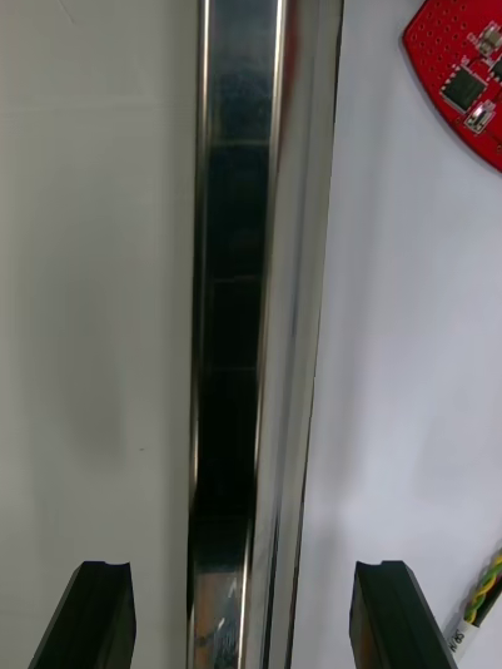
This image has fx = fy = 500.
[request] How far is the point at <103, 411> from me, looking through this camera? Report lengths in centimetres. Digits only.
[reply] 11.6
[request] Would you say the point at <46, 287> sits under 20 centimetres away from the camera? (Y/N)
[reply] Y
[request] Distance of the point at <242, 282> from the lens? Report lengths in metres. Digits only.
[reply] 0.074
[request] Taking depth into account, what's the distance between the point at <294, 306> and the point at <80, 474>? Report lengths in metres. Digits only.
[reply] 0.072
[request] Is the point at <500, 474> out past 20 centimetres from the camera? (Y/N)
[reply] N
